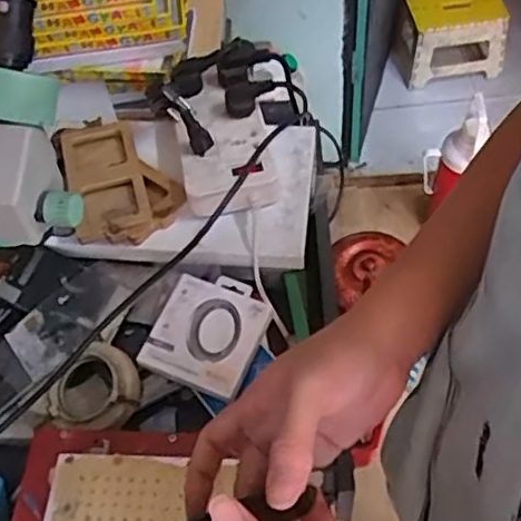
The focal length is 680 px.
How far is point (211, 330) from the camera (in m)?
0.688
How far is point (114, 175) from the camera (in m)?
0.757
